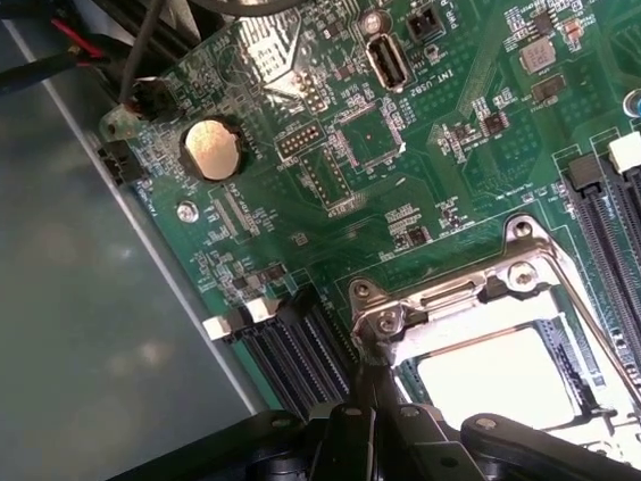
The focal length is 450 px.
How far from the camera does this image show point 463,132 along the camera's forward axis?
0.130 meters

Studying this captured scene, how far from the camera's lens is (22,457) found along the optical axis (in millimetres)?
107

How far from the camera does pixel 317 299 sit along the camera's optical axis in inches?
6.29

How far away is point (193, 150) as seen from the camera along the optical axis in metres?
0.152

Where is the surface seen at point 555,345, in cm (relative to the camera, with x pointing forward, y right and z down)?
(13.8, 7.4, 3.3)

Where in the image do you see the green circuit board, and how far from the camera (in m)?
(447, 110), 0.129 m

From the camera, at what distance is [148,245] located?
0.169 metres

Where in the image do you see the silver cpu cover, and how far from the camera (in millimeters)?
(468, 304), 140 millimeters

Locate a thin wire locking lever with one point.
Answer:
(606,351)

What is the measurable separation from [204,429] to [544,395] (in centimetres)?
11.7

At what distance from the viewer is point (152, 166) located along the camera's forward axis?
0.539 ft

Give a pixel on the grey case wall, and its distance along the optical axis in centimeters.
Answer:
(72, 316), 13.3 centimeters

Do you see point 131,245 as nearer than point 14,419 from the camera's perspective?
No

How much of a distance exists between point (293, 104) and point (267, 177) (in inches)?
1.03

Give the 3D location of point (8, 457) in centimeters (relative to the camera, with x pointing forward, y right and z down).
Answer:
(10.5, -7.4, 5.1)

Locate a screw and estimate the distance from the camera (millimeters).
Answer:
[361, 290], 157 millimeters

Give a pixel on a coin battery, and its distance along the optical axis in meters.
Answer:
(214, 148), 0.149 meters

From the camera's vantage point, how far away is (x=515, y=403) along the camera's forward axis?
5.71 inches

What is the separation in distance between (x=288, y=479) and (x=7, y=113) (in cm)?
13.5

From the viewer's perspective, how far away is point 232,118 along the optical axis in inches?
5.88

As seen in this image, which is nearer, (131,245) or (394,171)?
(394,171)

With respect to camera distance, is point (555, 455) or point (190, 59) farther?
point (190, 59)

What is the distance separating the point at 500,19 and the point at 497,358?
0.100 m
